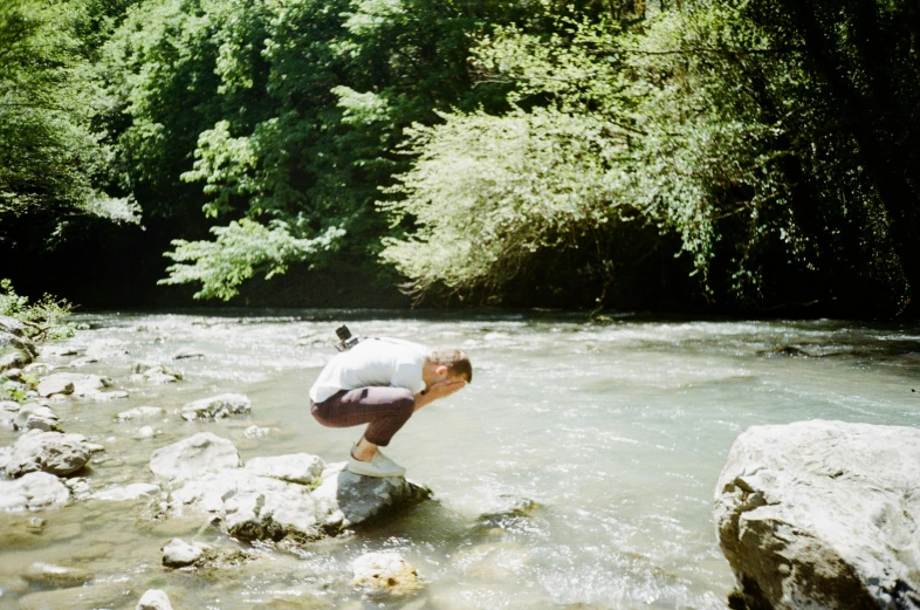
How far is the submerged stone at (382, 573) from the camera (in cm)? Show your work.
Opposite edges: (352, 579), (420, 579)
Physical size ≈ 32.0 cm
Size in pixels = 420 - 352 = 68 px
Focal length ≈ 700 px
Depth = focal length × physical size / size in pixels = 700 × 32.0 / 68 = 329.4 cm
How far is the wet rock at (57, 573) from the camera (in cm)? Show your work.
Opposite edges: (23, 571), (87, 581)
Physical size ≈ 30.1 cm
Size in pixels = √((87 - 23)² + (581 - 571)²) = 65 px
Depth = focal length × physical size / size in pixels = 700 × 30.1 / 65 = 324.2 cm
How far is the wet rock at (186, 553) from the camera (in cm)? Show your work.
Opposite edges: (160, 549), (207, 558)
Physical size ≈ 23.2 cm
Size in pixels = √((207 - 160)² + (558 - 549)²) = 48 px
Depth = focal length × physical size / size in pixels = 700 × 23.2 / 48 = 338.3 cm
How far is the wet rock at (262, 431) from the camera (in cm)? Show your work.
Opposite edges: (243, 432), (277, 430)
Physical size ≈ 29.5 cm
Size in pixels = √((277 - 243)² + (432 - 430)²) = 34 px
Depth = focal length × physical size / size in pixels = 700 × 29.5 / 34 = 607.4 cm
